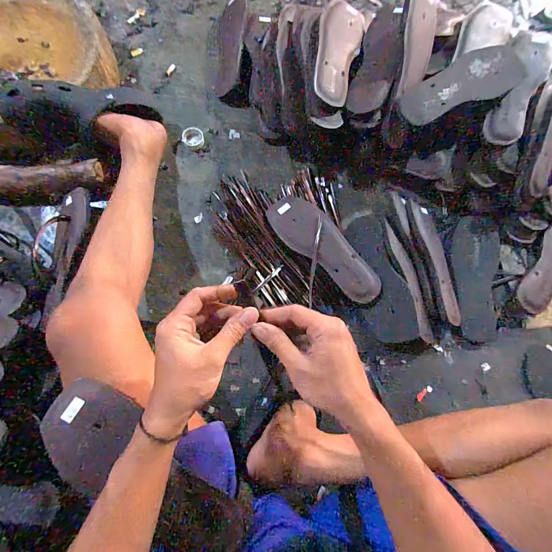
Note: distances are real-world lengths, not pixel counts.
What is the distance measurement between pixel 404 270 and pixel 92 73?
2.278 ft

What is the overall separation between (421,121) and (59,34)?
70.6cm

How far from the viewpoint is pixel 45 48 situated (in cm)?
59.8

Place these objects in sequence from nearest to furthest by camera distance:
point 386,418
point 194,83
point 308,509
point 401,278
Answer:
point 386,418, point 308,509, point 401,278, point 194,83

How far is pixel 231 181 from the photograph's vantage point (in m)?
0.64

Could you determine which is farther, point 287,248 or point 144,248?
point 287,248

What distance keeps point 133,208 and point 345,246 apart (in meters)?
0.38

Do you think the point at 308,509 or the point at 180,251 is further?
the point at 180,251

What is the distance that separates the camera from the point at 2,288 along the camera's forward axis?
52.7 centimetres

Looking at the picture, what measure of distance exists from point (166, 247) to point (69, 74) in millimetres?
372

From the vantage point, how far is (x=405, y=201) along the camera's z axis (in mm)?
609

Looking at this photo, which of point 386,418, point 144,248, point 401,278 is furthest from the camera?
point 401,278

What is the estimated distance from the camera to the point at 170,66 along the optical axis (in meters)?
0.69

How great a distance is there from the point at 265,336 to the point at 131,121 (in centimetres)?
49.0

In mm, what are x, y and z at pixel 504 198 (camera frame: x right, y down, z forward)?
(436, -148, 610)

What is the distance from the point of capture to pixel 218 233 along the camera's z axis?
2.030ft

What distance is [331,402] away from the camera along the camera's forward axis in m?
0.28

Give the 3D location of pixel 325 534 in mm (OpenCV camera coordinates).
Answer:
(54, 283, 349)

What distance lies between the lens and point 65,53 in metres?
0.60

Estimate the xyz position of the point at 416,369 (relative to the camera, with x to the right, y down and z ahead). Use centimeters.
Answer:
(24.7, 16.6, 56.3)

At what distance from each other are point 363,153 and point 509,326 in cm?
42.5

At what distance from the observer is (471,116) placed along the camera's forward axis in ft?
1.87

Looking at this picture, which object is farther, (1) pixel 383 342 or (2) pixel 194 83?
(2) pixel 194 83
